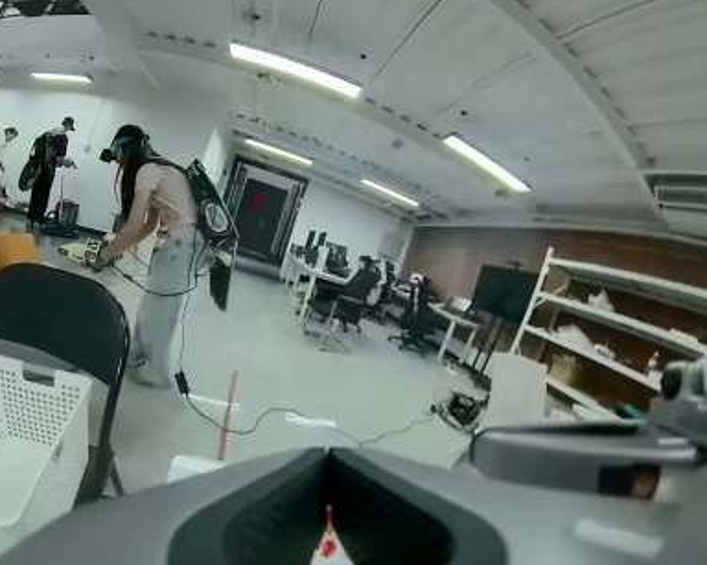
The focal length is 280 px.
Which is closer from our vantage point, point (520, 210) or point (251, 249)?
point (520, 210)

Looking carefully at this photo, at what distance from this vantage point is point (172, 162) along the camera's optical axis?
3.859ft

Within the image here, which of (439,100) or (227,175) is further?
(227,175)

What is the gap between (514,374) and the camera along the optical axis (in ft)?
3.560

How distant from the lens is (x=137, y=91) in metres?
3.036

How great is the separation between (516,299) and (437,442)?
2.613 metres

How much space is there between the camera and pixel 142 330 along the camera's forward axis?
47.30 inches

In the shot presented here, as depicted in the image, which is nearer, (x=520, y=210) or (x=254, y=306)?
(x=254, y=306)

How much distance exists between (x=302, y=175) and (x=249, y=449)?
497.1 cm

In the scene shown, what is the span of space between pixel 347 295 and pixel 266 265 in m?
2.856

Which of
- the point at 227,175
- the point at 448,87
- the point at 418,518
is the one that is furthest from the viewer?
the point at 227,175

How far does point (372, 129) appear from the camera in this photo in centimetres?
372.3

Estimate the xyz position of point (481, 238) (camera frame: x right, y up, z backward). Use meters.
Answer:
(2.396, 0.851, -5.057)

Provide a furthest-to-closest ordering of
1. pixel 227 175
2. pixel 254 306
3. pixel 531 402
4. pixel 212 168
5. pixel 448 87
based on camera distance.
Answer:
pixel 227 175
pixel 212 168
pixel 254 306
pixel 448 87
pixel 531 402

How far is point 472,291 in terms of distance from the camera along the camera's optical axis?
4.821 metres

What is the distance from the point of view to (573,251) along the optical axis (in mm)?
3357

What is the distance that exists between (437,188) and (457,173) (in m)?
0.980

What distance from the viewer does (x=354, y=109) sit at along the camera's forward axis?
117.50 inches

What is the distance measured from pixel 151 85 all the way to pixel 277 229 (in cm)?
329.3

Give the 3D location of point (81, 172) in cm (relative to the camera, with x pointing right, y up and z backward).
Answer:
(-397.2, 179.5, -294.5)

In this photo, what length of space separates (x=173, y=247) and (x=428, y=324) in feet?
12.575

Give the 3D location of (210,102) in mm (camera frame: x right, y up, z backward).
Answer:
(-2027, 2738, -3470)

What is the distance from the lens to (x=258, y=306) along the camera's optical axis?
3624 mm
